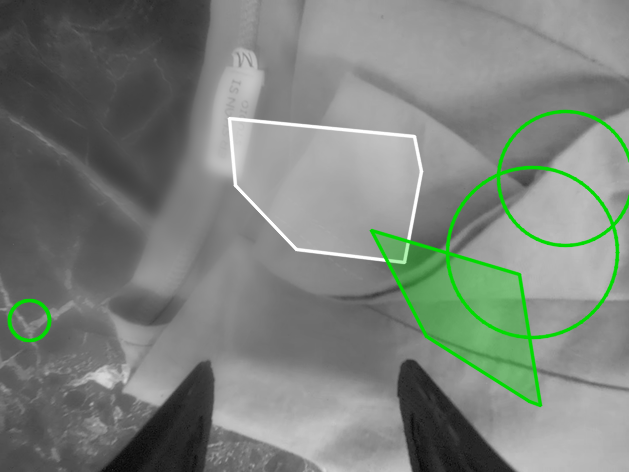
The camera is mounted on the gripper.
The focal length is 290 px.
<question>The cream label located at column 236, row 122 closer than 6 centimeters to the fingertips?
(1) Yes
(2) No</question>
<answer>(2) No</answer>
